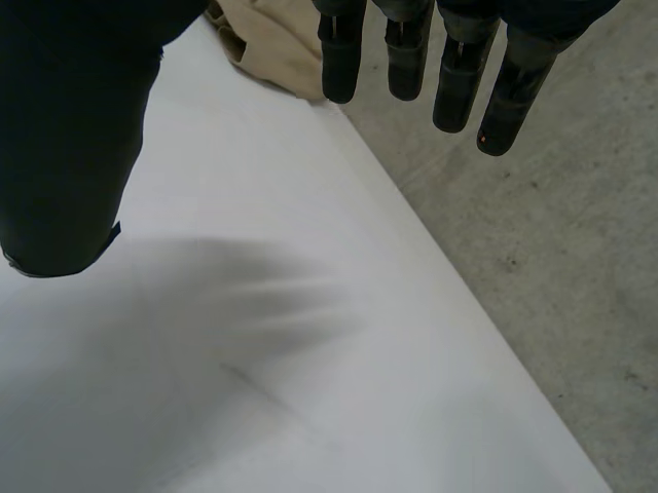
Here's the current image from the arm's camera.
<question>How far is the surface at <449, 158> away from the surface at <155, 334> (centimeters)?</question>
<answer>58.5 cm.</answer>
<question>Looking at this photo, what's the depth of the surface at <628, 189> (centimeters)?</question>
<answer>52.8 cm.</answer>
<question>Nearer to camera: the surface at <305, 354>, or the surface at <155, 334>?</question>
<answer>The surface at <155, 334>.</answer>
